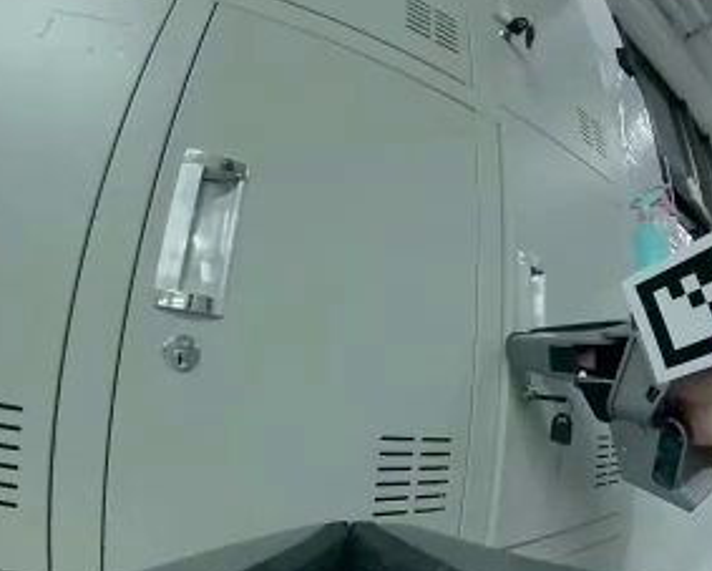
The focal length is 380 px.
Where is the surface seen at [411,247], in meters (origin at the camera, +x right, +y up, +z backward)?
(0.044, 0.031, -0.306)

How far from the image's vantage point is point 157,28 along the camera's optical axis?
24.8cm

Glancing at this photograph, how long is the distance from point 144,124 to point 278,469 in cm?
24.7

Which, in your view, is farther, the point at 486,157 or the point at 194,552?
the point at 486,157

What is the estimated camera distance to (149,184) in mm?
226

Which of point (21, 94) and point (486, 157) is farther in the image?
point (486, 157)

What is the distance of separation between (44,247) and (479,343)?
0.33m

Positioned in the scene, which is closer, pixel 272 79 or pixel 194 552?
pixel 194 552

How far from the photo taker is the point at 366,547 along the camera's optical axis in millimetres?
86

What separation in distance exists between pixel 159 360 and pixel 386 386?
15.6cm

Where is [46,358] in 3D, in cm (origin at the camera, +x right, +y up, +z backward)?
(-17.7, -3.7, -17.8)

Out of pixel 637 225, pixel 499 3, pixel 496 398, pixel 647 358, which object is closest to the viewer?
pixel 647 358

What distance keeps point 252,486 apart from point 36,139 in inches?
10.45

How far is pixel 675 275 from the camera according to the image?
18.4cm

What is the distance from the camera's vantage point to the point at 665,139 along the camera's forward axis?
2.97 meters

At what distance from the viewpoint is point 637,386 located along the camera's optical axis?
0.644 ft

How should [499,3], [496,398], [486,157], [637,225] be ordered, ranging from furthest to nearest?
[637,225]
[499,3]
[486,157]
[496,398]

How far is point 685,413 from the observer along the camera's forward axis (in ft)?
0.62

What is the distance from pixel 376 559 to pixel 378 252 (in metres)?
0.23

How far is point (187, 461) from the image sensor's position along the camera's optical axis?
201mm

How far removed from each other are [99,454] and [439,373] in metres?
0.24

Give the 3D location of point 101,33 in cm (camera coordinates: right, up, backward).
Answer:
(-18.2, 19.2, -22.8)

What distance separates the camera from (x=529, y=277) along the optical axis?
14.45 inches
